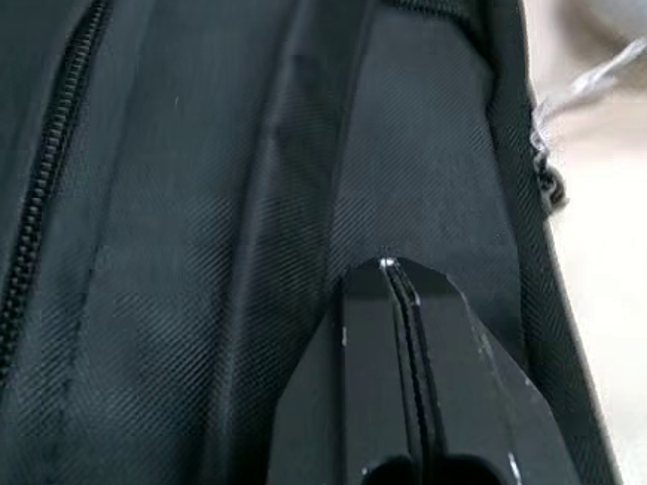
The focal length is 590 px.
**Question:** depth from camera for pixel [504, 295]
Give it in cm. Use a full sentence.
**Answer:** From the lens, pixel [504, 295] is about 10.7 centimeters away.

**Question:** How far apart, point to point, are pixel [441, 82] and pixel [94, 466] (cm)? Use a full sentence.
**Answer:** The real-world distance between pixel [441, 82] and pixel [94, 466] is approximately 9.8 centimeters.

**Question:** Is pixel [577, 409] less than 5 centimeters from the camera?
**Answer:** no

